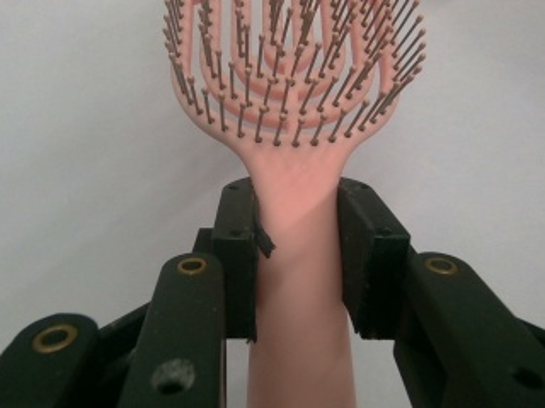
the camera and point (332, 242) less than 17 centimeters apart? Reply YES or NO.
YES

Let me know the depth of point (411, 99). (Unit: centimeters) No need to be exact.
Somewhere near 20 centimeters.

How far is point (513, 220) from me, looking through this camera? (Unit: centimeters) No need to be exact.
About 18 centimeters from the camera.

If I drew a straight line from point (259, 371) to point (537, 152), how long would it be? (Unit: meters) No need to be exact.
It comes to 0.19 meters.

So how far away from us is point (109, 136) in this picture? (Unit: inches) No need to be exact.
Somewhere near 7 inches.

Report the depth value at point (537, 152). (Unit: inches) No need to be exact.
Estimated at 8 inches.

